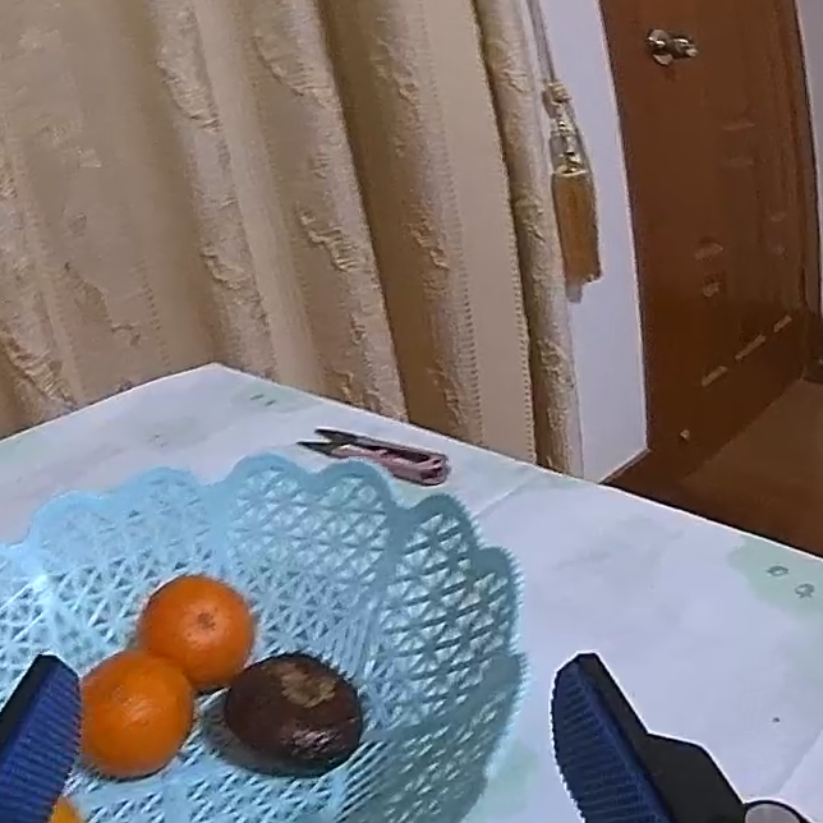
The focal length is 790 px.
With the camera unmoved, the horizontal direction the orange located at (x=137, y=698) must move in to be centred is right.
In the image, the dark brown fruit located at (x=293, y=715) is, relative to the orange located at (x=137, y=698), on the right.
